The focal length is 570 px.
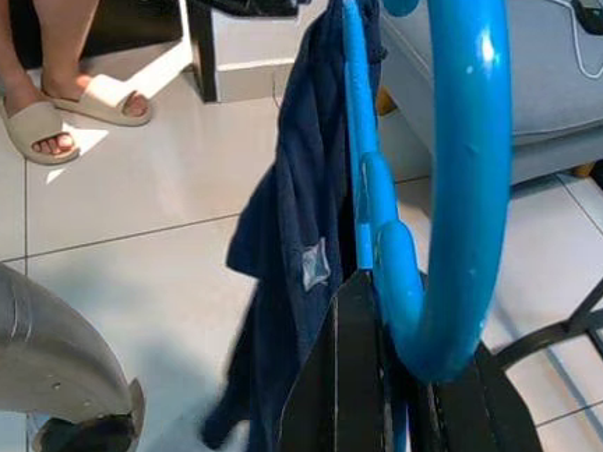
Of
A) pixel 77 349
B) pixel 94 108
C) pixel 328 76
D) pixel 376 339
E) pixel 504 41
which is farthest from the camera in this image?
pixel 94 108

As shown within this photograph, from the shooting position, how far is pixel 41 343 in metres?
0.388

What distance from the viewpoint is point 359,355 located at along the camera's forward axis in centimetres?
7.7

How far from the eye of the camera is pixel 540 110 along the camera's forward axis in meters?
0.853

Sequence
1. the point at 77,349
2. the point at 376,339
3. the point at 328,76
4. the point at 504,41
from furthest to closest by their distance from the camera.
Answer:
1. the point at 77,349
2. the point at 328,76
3. the point at 376,339
4. the point at 504,41

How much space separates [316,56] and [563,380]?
0.918m

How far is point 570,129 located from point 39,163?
1021 millimetres

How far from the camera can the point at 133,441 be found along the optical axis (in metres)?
0.554

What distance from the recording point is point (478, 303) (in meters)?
0.059

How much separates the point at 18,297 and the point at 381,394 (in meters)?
0.362

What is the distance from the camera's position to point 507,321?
3.293ft

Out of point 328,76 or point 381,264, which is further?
point 328,76

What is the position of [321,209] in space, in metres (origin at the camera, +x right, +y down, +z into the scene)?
(0.007, -0.006, 0.189)

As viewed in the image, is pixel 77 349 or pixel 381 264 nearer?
pixel 381 264

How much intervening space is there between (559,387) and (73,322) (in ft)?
2.659

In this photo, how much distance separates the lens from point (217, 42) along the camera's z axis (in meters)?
1.220

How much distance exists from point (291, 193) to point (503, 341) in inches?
35.38

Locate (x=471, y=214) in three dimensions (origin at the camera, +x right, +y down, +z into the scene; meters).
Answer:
(0.017, -0.001, 0.056)

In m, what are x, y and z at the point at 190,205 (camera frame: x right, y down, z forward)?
(-0.222, -0.043, 1.146)

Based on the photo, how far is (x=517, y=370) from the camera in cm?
94.2

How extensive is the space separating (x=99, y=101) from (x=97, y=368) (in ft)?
3.004

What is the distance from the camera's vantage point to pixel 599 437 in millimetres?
876
